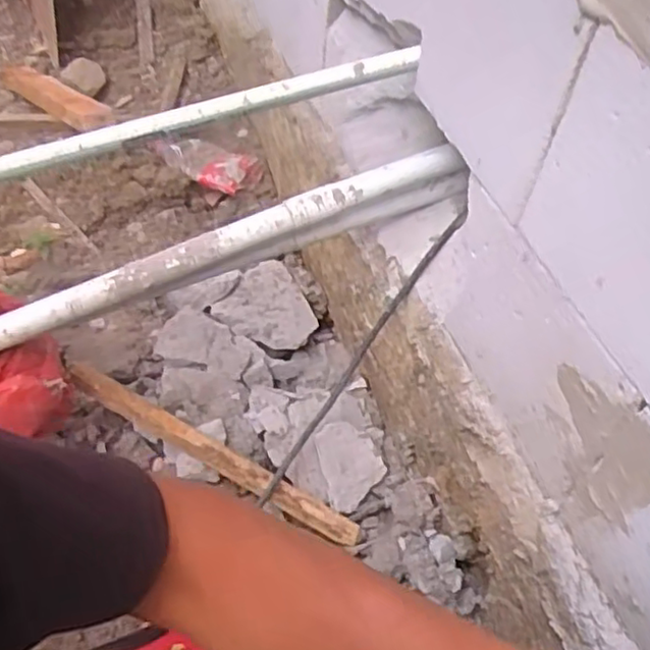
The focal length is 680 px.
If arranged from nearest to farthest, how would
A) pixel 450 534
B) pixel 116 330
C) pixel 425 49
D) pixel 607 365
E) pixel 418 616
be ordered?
pixel 418 616
pixel 607 365
pixel 425 49
pixel 450 534
pixel 116 330

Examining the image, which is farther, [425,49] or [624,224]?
[425,49]

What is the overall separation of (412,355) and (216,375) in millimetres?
275

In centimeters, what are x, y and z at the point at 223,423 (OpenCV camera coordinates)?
(-12.9, 12.5, 86.3)

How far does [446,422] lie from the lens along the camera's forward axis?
0.747 meters

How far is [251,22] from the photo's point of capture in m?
1.152

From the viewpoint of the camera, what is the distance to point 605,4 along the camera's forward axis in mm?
405

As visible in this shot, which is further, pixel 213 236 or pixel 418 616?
pixel 213 236

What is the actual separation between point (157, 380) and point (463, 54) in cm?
56.7

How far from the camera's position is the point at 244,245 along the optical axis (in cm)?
71.3

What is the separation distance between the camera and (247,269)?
3.224 feet

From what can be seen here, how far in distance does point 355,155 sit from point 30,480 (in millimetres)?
664

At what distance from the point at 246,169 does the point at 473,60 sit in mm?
684

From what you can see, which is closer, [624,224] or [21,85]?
[624,224]

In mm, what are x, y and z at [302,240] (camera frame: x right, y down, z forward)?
(-26, -95, 762)

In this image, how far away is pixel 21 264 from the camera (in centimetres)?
106.9

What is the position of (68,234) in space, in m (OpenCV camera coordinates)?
(-0.426, -0.150, 1.113)

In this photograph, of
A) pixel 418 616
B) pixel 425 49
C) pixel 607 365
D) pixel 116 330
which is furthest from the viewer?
pixel 116 330

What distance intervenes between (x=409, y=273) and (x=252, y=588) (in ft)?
1.634

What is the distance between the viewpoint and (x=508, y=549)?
26.06 inches

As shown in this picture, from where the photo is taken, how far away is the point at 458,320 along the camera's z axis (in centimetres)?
71.7

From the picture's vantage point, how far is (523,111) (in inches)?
20.37

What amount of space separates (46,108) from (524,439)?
107.7cm
